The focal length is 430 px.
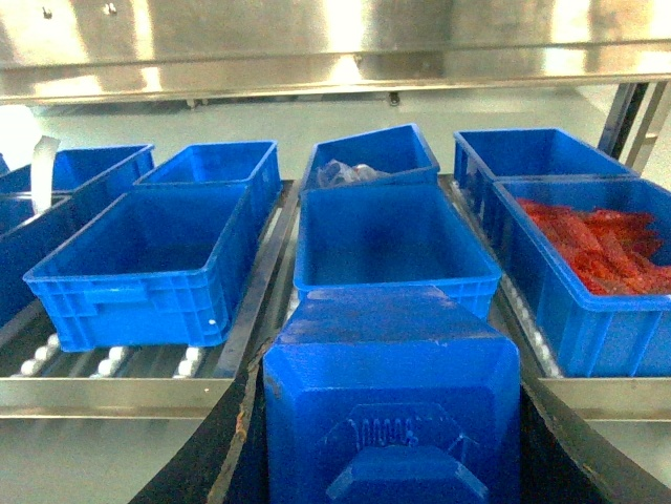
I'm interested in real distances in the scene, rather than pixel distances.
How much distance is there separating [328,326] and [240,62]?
355mm

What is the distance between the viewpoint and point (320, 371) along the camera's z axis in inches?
2.77

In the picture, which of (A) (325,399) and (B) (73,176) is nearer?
(A) (325,399)

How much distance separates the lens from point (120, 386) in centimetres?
69.9

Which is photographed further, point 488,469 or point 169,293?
point 169,293

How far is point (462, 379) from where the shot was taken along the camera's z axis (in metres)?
0.071

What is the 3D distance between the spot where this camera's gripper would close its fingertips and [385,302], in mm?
13

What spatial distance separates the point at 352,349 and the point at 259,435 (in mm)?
20

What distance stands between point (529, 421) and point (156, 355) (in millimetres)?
854

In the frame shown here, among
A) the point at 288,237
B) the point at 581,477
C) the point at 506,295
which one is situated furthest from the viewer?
the point at 288,237

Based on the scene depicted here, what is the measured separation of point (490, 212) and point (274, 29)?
33.26 inches

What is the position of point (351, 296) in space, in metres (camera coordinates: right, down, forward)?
(0.002, 0.009, 0.110)

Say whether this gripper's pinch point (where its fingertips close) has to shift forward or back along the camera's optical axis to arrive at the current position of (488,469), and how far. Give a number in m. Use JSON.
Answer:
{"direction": "back", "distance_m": 0.029}

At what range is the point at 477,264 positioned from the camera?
733 millimetres

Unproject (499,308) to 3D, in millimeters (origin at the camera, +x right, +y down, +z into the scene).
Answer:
(338, 104, 918)

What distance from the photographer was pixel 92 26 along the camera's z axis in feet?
1.188

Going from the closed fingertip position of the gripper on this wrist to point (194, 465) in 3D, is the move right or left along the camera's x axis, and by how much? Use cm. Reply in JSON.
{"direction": "left", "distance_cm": 3.2}

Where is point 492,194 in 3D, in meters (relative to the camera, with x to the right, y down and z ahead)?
(0.367, -0.163, 1.046)

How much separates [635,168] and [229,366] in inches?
49.76

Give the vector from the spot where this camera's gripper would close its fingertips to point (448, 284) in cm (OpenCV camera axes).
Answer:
(15.0, 1.4, 54.6)

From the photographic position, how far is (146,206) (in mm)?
1091

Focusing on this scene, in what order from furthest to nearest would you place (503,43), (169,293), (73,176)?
1. (73,176)
2. (169,293)
3. (503,43)

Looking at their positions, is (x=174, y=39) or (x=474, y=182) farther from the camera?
(x=474, y=182)

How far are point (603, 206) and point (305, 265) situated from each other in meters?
0.758

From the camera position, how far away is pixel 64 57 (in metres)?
0.378

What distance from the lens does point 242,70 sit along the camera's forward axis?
1.233 ft

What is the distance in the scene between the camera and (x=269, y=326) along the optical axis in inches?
33.68
